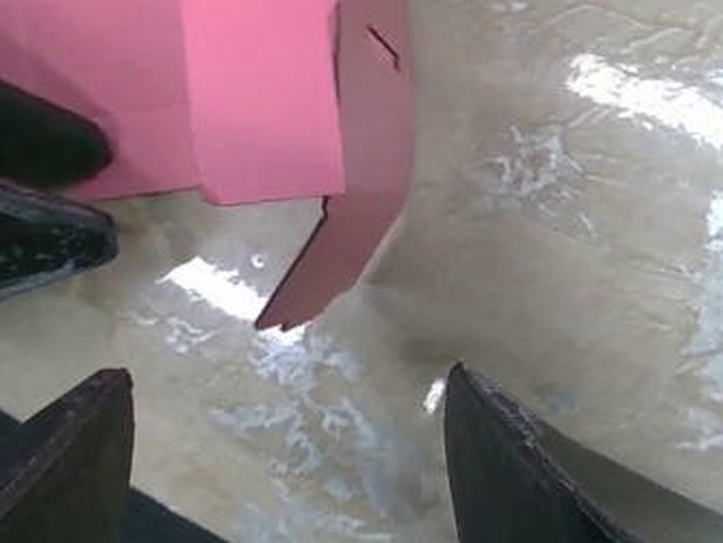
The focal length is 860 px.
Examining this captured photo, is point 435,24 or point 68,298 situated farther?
point 68,298

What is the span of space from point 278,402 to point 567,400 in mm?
70

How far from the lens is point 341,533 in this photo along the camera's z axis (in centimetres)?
21.2

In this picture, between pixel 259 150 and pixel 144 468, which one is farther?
pixel 144 468

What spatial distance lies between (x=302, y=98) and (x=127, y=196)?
0.10 m

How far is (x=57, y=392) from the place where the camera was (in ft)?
0.76

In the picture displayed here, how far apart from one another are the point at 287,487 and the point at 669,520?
0.470ft

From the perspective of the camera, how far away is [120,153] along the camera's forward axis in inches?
8.70

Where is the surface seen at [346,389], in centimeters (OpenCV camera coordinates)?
(-0.4, 2.9, 21.1)

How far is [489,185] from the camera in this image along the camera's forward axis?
20.1 cm

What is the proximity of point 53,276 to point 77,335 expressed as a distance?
0.131 feet

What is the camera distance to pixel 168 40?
0.22m

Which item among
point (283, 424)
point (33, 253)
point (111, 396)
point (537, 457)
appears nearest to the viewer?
point (537, 457)

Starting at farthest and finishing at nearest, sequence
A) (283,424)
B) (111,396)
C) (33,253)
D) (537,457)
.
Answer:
1. (283,424)
2. (33,253)
3. (111,396)
4. (537,457)

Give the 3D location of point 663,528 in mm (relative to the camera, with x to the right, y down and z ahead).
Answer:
(28, 24, 81)

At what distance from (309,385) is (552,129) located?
8.4cm

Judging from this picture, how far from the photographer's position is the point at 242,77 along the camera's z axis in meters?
0.14

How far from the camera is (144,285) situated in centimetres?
22.3

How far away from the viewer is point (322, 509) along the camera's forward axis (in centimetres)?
21.3

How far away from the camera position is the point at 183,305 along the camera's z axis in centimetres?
22.1

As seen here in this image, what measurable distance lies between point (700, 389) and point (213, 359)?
115mm

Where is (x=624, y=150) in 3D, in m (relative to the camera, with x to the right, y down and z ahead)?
(0.057, -0.027, 0.193)

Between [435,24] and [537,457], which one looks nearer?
[537,457]
